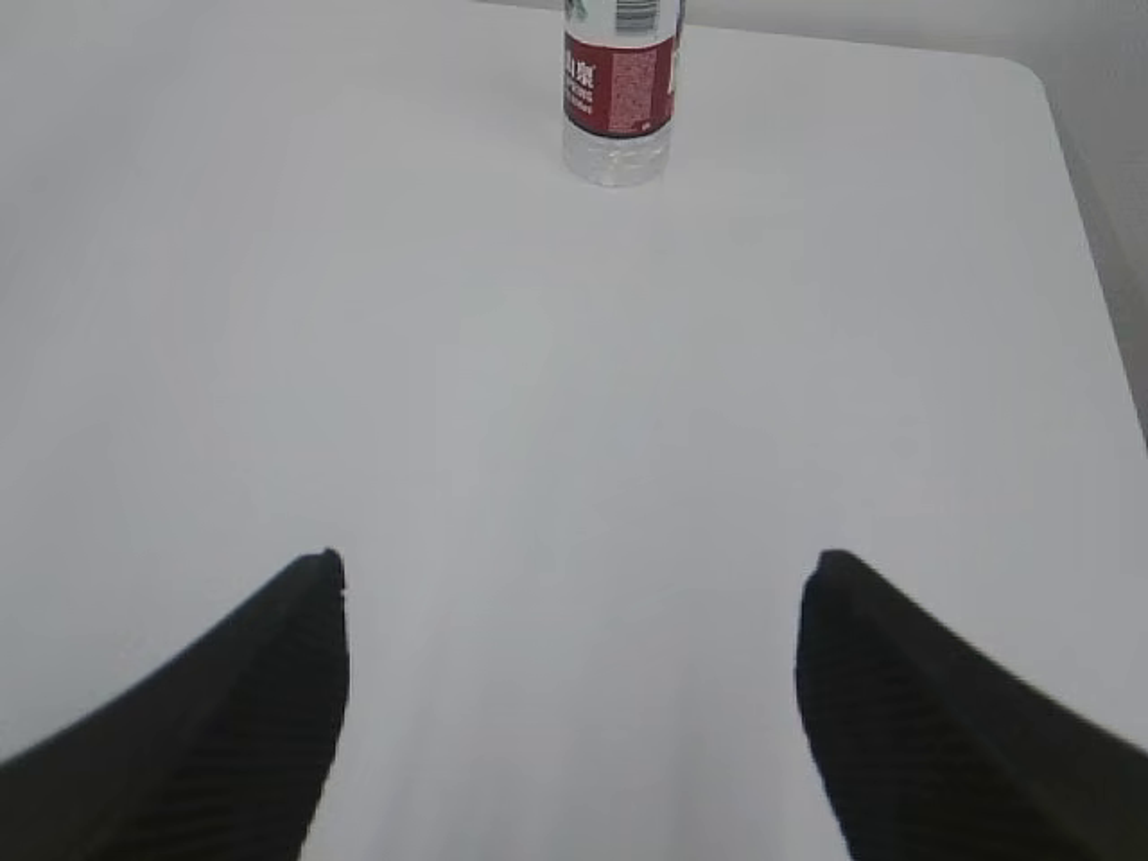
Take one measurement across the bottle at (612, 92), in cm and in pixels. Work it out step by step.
Actual size: about 5.8 cm
Edges: (566, 92), (674, 93)
Size in the image = sqrt((674 - 566)^2 + (93 - 92)^2) = 108 px
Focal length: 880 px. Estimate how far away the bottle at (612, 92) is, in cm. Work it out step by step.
Distance = focal length * actual size / size in the image = 880 * 5.8 / 108 = 47.3 cm
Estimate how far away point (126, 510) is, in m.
0.375
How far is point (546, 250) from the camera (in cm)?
48.1
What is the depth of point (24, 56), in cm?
56.9
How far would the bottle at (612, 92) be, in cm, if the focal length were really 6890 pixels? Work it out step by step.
Distance = focal length * actual size / size in the image = 6890 * 5.8 / 108 = 370.0 cm
